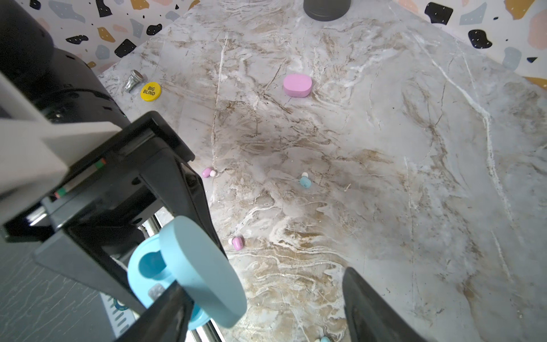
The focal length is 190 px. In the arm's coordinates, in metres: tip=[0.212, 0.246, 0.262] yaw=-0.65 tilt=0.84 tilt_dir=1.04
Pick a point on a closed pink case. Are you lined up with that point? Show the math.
Closed pink case: pixel (297, 85)
Spot straight below the gripper: (289, 257)
Offset right in the image ≈ 0.027 m
Offset up in the image ≈ 0.308 m
Image right, in the arm's axes = (cos(yaw), sin(yaw)) = (cos(-0.65), sin(-0.65)) = (0.796, -0.605)
Image up, in the arm's axes = (-sin(yaw), cos(yaw)) = (0.605, 0.796)
Move = offset right × image right + offset up × image up = 0.027 × (0.796, -0.605) + 0.308 × (0.605, 0.796) = (0.208, 0.229) m
New position = tip + move = (0.212, 0.246) + (0.208, 0.229) = (0.420, 0.475) m
Distance to move = √(0.208² + 0.229²) = 0.309 m
Lined up (within 0.02 m)? 0.309 ≥ 0.02, so no
